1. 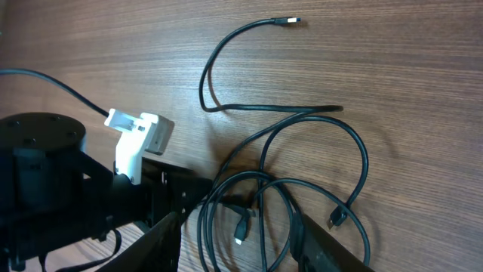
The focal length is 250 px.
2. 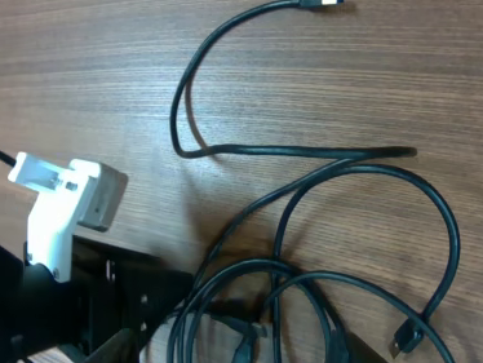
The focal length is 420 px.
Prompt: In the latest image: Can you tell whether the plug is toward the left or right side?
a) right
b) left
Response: a

